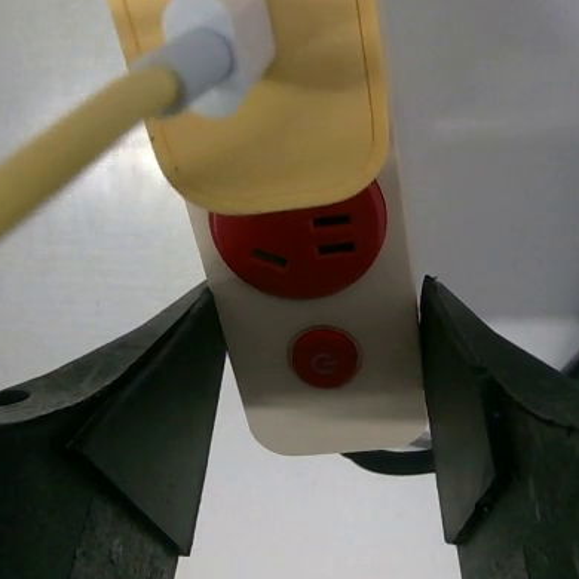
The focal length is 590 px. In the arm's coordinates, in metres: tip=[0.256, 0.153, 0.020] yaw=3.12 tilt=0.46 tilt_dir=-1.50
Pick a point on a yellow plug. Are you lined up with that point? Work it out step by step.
Yellow plug: at (305, 143)
Spot straight below the gripper: (323, 293)
Offset right in the image ≈ 0.000 m
Offset up in the image ≈ 0.048 m
Image right, in the arm's axes = (cos(yaw), sin(yaw)) = (cos(3.12), sin(3.12)) = (-1.000, 0.022)
Image up, in the arm's axes = (-sin(yaw), cos(yaw)) = (-0.022, -1.000)
Move = offset right * image right + offset up * image up = 0.000 * (-1.000, 0.022) + 0.048 * (-0.022, -1.000) = (-0.001, -0.048) m
Target = tip + move = (0.256, 0.153) + (-0.001, -0.048) = (0.255, 0.105) m
Distance to move = sqrt((-0.001)^2 + (-0.048)^2) = 0.048 m
Lined up (within 0.02 m)? 0.048 >= 0.02, so no
